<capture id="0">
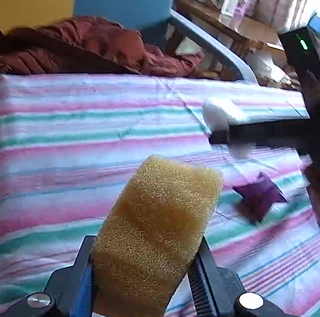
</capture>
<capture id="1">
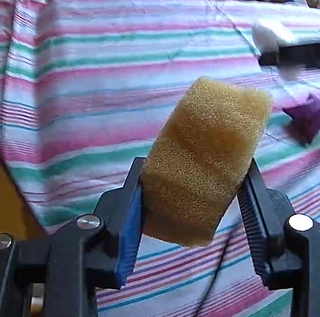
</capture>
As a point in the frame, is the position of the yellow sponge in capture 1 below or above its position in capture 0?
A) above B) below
A
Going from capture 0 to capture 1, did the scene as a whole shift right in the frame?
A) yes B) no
A
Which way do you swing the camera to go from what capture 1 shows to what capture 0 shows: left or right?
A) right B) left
A
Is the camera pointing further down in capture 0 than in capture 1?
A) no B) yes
A
